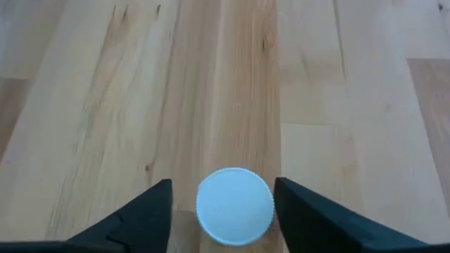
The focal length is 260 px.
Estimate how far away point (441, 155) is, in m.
0.154
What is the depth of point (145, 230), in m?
0.070
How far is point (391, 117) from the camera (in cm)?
16.6
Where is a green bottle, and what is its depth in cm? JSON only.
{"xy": [235, 205], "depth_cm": 8.9}
